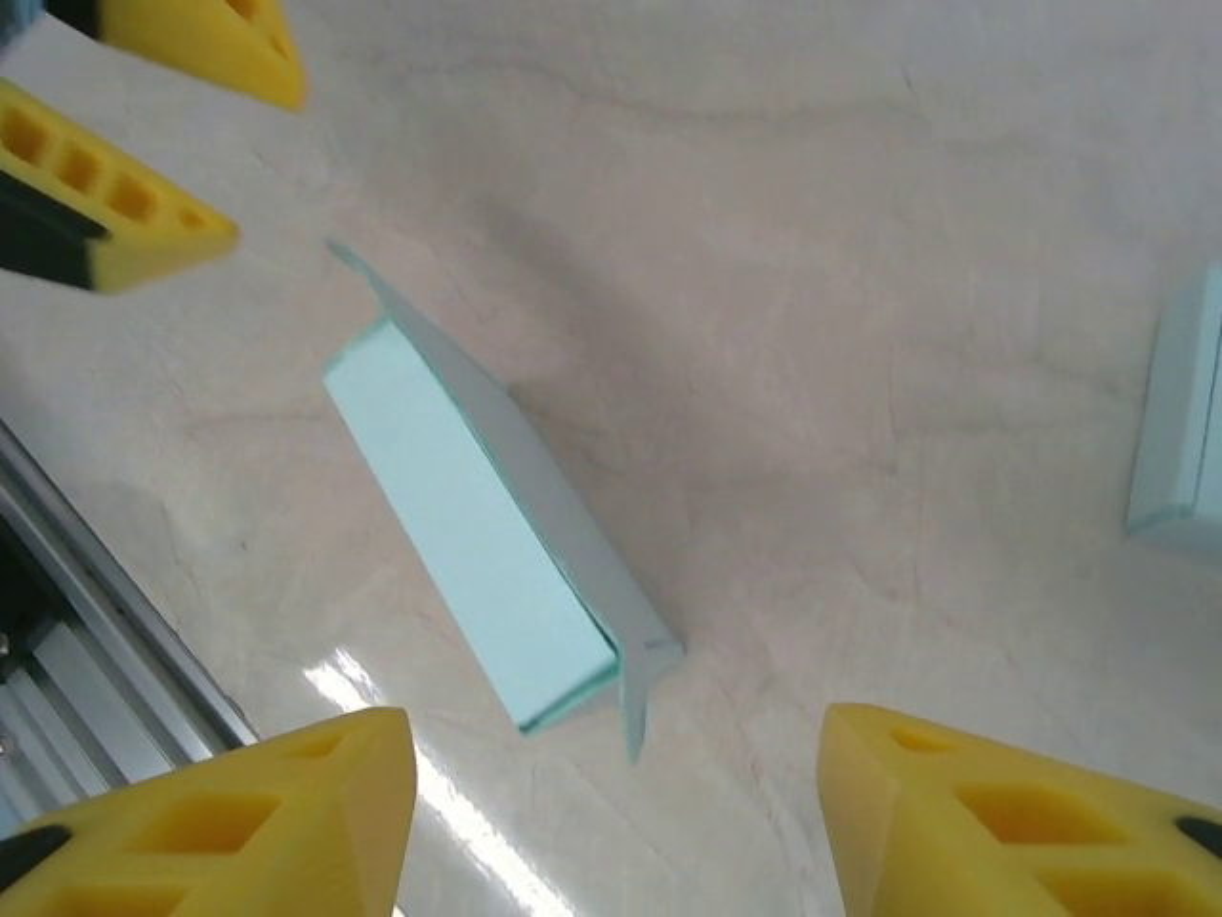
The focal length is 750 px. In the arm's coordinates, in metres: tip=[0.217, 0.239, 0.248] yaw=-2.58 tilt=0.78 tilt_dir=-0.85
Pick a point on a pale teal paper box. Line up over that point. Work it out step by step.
Pale teal paper box: pixel (1177, 476)
Where the gripper would land: (698, 714)
Gap right in the image ~ 0.176 m
Gap up in the image ~ 0.079 m
Image right, in the arm's axes = (cos(yaw), sin(yaw)) = (cos(-2.58), sin(-2.58)) = (-0.846, -0.533)
Image up, in the arm's axes = (-sin(yaw), cos(yaw)) = (0.533, -0.846)
Move = gap right * image right + gap up * image up = 0.176 * (-0.846, -0.533) + 0.079 * (0.533, -0.846) = (-0.107, -0.161) m
Goal = tip + move = (0.217, 0.239) + (-0.107, -0.161) = (0.110, 0.078) m
Length of the move = sqrt((-0.107)**2 + (-0.161)**2) = 0.193 m
Lined up before moving (within 0.02 m)? 0.193 >= 0.02, so no
